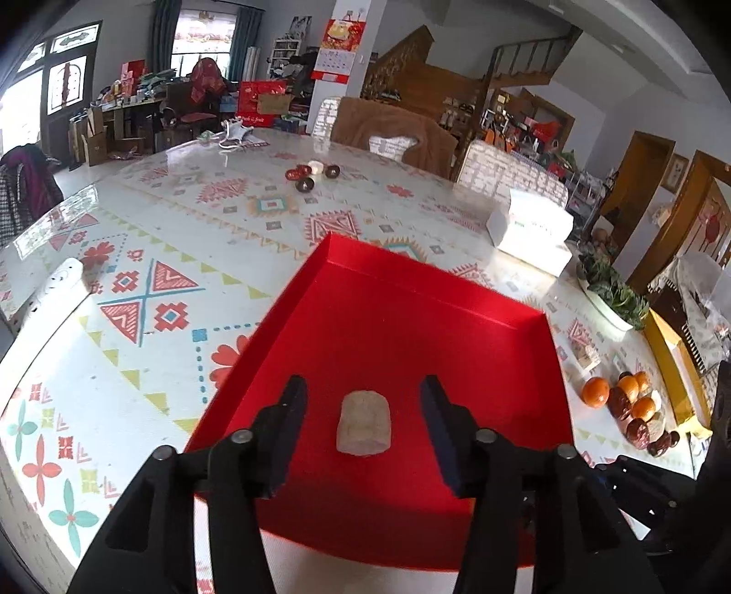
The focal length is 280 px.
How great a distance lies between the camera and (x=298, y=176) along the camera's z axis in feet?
1.299

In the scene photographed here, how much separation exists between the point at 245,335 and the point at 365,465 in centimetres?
12.3

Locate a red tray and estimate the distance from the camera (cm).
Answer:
(539, 365), 22.4 cm

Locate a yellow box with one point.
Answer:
(676, 365)

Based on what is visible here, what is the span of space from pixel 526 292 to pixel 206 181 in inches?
19.71

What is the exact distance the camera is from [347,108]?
74.4cm

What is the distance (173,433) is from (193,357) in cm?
5.7

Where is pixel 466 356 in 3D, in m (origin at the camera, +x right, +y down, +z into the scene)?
(0.087, 0.041, 0.225)

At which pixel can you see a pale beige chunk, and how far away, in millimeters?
(364, 429), 138 millimeters

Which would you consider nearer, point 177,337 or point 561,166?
point 177,337

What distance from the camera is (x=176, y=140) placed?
6.983ft

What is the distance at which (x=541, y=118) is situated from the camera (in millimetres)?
3019

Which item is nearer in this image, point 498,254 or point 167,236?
point 167,236

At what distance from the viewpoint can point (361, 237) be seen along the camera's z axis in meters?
0.322

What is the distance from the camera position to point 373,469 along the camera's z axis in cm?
14.5

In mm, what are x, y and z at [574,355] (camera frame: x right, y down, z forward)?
(257, 58, 269)

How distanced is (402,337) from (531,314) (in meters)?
0.142

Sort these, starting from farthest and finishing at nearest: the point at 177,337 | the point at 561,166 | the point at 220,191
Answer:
the point at 561,166, the point at 220,191, the point at 177,337

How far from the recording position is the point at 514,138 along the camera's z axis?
2184 millimetres

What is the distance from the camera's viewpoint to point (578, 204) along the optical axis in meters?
2.840
